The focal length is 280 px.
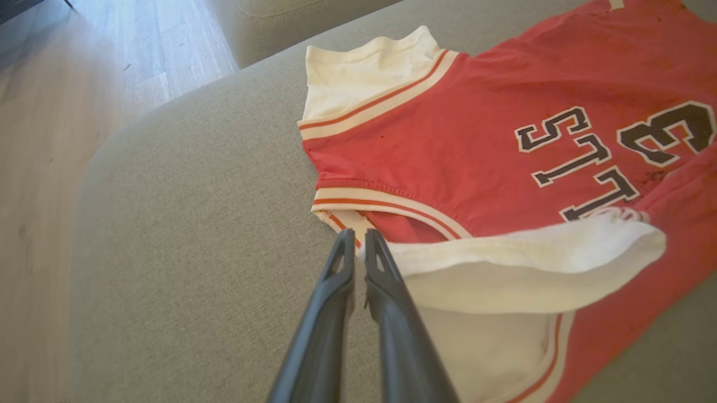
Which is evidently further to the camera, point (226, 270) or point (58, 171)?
point (58, 171)

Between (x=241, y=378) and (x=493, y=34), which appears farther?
(x=493, y=34)

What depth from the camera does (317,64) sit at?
27.9 centimetres

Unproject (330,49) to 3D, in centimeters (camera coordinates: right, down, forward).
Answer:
(-3.0, -16.3, 30.9)

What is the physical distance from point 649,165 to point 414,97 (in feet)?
0.578

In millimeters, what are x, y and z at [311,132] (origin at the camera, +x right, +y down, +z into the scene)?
(-36, -48, 215)

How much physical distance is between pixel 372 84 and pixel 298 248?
160 millimetres

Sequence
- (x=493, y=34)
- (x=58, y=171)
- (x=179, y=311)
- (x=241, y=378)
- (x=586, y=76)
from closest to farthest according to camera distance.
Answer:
1. (x=241, y=378)
2. (x=179, y=311)
3. (x=586, y=76)
4. (x=493, y=34)
5. (x=58, y=171)

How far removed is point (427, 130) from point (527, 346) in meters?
0.152

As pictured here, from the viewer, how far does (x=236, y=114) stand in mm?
273

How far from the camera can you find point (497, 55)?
0.231 meters

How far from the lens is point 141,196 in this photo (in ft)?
0.797

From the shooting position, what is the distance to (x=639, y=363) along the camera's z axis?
0.480 feet

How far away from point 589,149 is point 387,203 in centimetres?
15.2

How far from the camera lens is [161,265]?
20.5cm

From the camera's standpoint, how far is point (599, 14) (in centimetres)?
25.6

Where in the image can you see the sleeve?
(503, 262)

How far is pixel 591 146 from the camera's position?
194 mm
